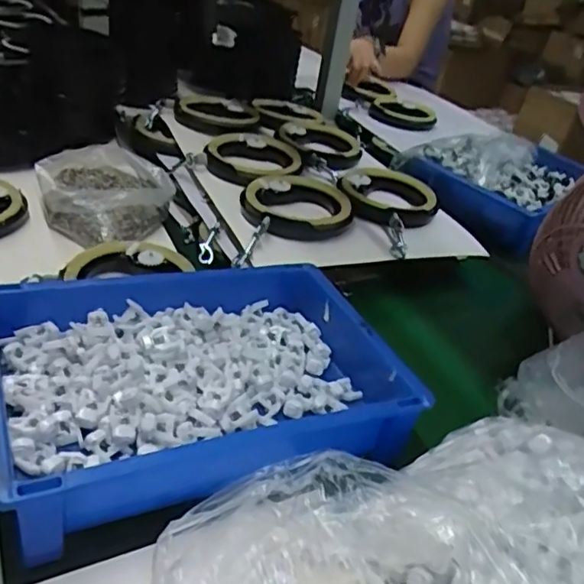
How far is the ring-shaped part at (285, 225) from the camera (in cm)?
70.9
